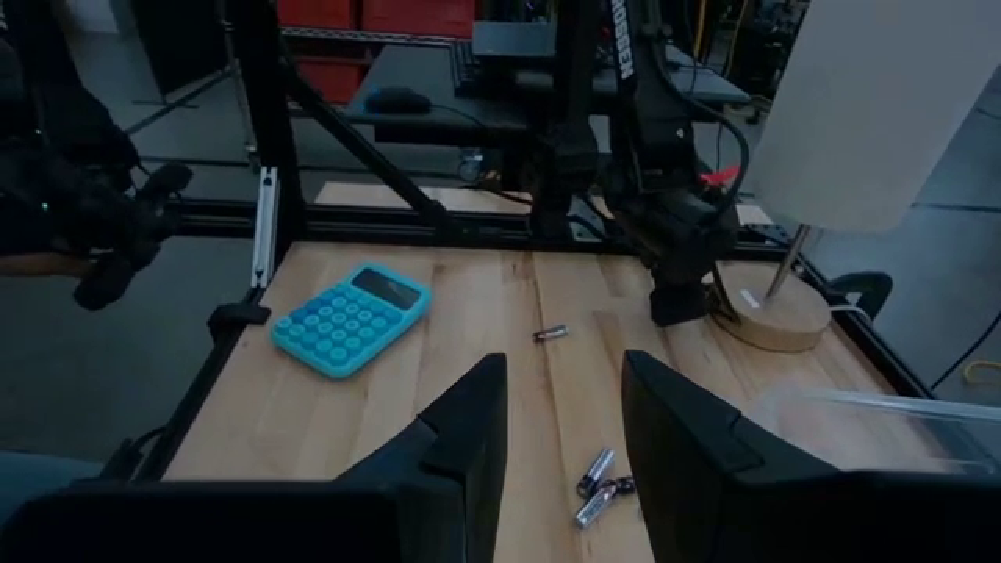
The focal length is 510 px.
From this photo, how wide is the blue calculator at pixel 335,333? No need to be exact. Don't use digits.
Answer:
sixteen centimetres
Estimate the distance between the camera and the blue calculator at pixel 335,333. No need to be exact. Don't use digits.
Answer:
fifty-three centimetres
